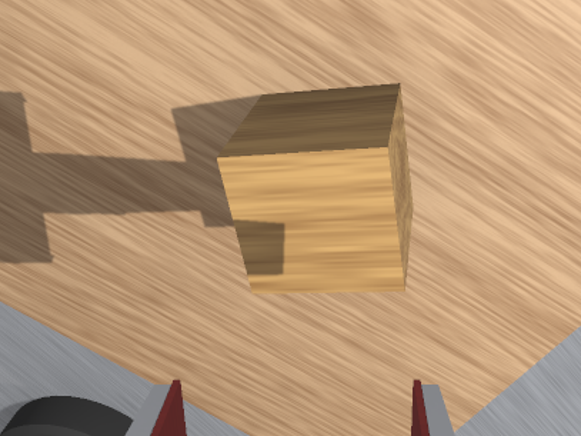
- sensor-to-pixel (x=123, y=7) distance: 21 cm.
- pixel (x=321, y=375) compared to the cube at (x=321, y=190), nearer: The cube at (x=321, y=190).
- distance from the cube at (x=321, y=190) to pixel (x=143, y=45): 9 cm.
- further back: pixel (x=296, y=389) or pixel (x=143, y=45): Pixel (x=296, y=389).
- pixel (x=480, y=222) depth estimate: 22 cm.
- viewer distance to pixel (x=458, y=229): 22 cm.
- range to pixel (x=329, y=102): 20 cm.
